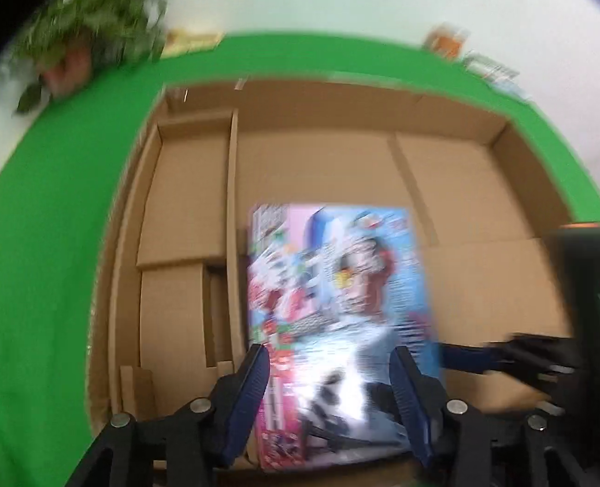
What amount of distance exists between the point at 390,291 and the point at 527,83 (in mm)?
1091

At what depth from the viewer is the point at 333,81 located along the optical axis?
265 mm

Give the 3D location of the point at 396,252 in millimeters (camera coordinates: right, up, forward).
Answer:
(66, -5, 188)

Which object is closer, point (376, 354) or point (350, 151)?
point (376, 354)

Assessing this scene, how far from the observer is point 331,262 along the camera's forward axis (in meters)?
0.181

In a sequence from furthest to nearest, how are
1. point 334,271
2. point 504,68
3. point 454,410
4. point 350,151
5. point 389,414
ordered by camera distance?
1. point 504,68
2. point 350,151
3. point 334,271
4. point 389,414
5. point 454,410

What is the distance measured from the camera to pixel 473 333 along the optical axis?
198mm

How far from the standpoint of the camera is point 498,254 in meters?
0.241

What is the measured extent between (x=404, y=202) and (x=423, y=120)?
0.429 ft

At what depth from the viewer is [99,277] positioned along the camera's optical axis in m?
0.152

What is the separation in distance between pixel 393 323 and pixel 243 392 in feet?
0.365

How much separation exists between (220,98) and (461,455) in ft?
1.072

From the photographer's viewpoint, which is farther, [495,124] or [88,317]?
[495,124]

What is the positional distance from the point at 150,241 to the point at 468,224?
0.294 meters

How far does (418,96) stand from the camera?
0.914ft

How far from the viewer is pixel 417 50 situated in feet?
1.889

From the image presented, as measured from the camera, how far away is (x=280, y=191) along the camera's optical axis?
0.261 meters

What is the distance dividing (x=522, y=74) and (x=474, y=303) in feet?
3.257

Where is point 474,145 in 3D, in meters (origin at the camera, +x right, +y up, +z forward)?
(0.243, 0.147, 0.335)

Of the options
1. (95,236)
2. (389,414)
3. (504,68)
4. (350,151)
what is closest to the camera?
(389,414)

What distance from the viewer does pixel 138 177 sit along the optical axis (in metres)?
0.204

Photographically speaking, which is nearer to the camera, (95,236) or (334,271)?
(334,271)

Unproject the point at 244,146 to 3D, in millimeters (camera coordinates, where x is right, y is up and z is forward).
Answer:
(-60, 103, 290)
